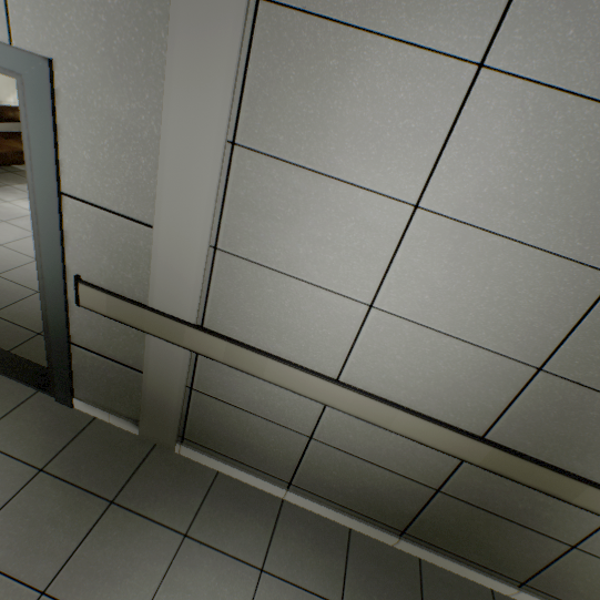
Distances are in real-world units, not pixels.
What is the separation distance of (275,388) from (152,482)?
1.10 meters

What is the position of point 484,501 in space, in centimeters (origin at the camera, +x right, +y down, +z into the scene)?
(107, 119, 205)

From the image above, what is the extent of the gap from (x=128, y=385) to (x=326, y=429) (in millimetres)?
1368

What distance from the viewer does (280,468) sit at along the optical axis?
2340 millimetres

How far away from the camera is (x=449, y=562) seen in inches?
90.9

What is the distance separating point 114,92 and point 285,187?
86 cm

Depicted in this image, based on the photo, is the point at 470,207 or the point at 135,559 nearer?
the point at 470,207

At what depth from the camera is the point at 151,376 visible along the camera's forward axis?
2.22 meters

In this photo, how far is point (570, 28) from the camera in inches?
46.1

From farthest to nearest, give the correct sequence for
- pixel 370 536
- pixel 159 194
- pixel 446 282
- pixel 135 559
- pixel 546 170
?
1. pixel 370 536
2. pixel 135 559
3. pixel 159 194
4. pixel 446 282
5. pixel 546 170

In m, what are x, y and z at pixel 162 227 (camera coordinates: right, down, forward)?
(-0.68, -0.35, 1.76)

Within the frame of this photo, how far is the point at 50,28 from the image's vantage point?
153cm

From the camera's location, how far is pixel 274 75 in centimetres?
141

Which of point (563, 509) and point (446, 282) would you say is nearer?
point (446, 282)

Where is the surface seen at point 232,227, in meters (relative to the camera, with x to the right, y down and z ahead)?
(-0.32, -0.34, 1.70)

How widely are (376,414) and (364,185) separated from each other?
1.18m

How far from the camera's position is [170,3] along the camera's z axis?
4.49 feet

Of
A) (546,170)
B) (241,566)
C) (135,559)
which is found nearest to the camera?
(546,170)

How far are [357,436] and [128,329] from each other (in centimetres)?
153

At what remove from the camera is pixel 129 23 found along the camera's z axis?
145 cm

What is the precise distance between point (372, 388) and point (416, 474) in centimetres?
66

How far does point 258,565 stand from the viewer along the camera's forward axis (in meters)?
2.03

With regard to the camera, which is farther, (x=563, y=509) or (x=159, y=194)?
(x=563, y=509)
